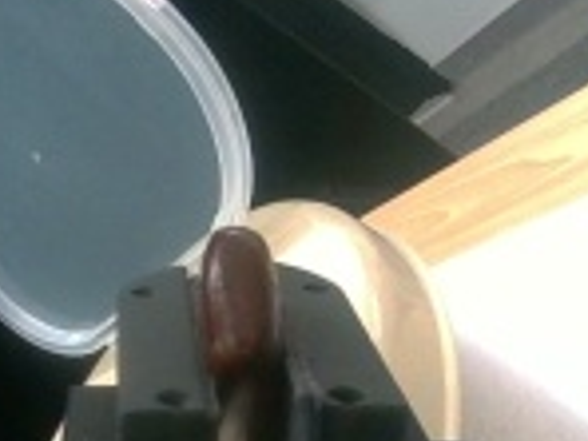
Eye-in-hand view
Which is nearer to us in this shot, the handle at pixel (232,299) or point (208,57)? The handle at pixel (232,299) sits closer.
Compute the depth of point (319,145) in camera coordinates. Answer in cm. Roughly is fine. That's 195 centimetres.
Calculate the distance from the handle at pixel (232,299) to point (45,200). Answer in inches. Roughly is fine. Roughly 8 inches.
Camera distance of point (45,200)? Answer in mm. Around 274 millimetres.
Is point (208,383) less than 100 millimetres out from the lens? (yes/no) Yes.
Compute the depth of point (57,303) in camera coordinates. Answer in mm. Depth: 304 millimetres.
